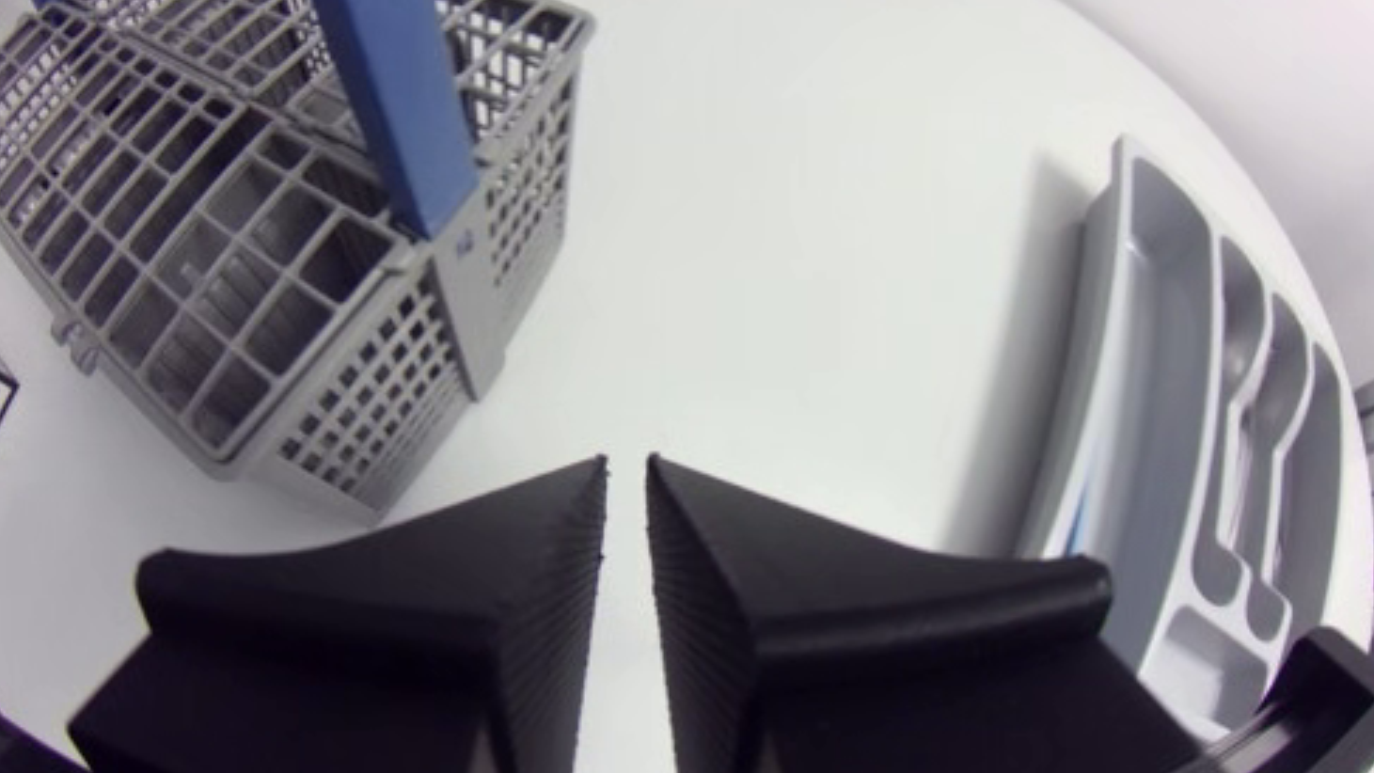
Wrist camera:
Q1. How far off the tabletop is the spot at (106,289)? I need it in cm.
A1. Roughly 11.7 centimetres.

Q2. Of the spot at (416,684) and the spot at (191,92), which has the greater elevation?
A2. The spot at (416,684).

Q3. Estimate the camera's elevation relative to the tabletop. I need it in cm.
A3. Roughly 23.3 centimetres.

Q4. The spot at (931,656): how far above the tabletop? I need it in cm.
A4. Roughly 19.1 centimetres.

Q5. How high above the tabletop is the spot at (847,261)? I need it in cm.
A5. Roughly 0.0 centimetres.

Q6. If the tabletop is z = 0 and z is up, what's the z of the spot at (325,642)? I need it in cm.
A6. Roughly 18.7 centimetres.

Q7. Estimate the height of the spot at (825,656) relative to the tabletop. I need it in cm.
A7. Roughly 19.0 centimetres.

